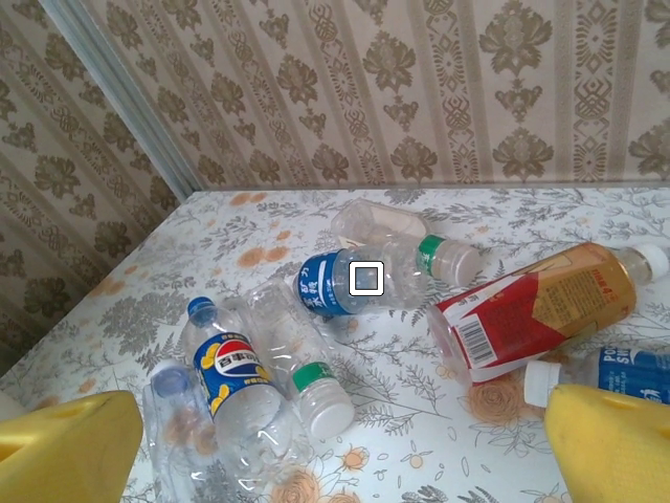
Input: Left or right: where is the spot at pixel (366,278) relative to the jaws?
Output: right
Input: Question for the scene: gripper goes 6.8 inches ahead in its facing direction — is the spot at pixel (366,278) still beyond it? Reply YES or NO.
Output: YES.
